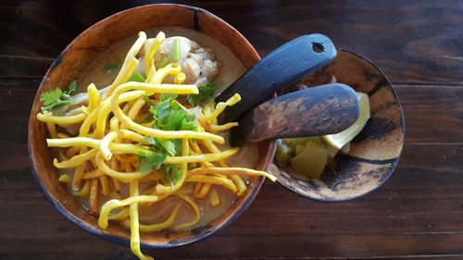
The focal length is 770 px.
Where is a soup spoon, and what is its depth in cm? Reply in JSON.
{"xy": [290, 105], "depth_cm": 52.9}
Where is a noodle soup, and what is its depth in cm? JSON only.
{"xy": [152, 135], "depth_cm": 52.5}
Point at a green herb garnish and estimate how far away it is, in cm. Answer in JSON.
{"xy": [167, 122], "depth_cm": 53.7}
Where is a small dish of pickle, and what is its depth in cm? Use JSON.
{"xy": [350, 146], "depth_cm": 65.9}
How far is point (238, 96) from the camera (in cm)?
54.1
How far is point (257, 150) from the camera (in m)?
0.586
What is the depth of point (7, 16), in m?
0.658
